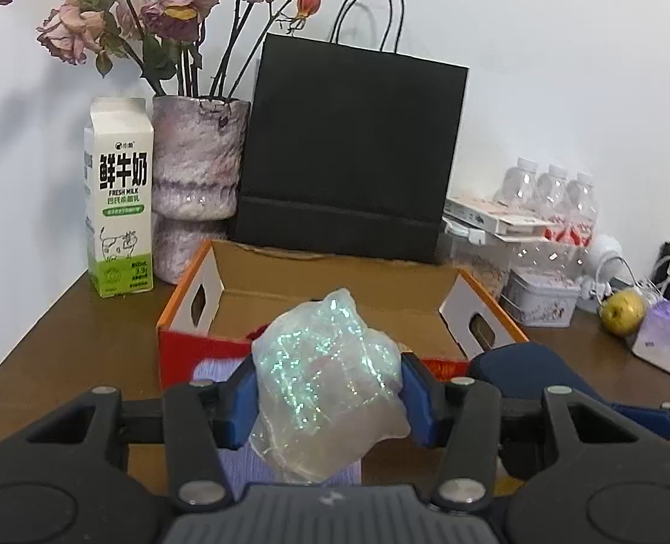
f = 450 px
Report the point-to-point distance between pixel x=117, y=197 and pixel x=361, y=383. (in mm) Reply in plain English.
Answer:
The estimated distance from pixel x=361, y=383 to pixel x=117, y=197 is 424 millimetres.
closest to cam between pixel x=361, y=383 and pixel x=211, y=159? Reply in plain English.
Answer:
Of pixel x=361, y=383 and pixel x=211, y=159, the camera is closer to pixel x=361, y=383.
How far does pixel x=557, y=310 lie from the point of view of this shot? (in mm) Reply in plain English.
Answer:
By my estimate, pixel x=557, y=310 is 593 millimetres from the camera.
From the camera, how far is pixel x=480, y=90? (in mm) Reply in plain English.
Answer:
Relative to the camera, pixel x=480, y=90 sits at a depth of 599 millimetres.
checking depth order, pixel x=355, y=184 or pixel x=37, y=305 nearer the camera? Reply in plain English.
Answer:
Between pixel x=355, y=184 and pixel x=37, y=305, the one more in the foreground is pixel x=355, y=184.
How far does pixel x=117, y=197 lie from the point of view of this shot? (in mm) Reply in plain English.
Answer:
The range from the camera to pixel x=117, y=197 is 453 millimetres.
